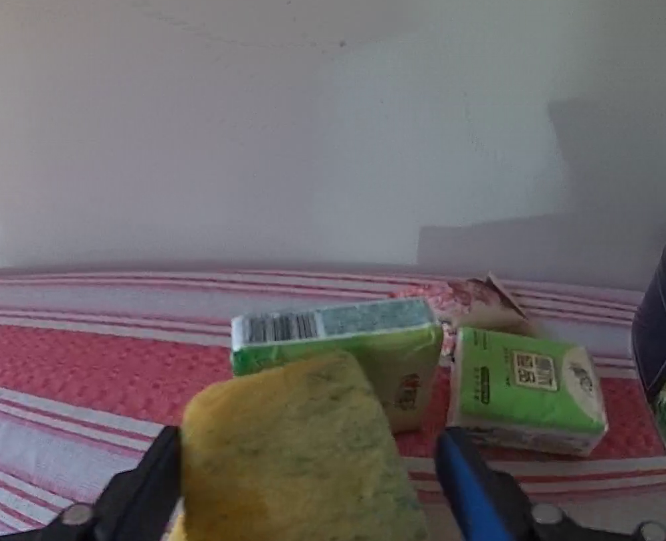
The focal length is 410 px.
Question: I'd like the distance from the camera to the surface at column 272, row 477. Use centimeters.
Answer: 8.9

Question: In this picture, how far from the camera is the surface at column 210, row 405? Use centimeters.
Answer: 10.6

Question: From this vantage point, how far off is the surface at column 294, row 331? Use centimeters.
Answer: 13.4

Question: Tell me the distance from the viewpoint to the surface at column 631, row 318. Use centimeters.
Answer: 22.1

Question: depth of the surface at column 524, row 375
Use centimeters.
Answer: 15.0

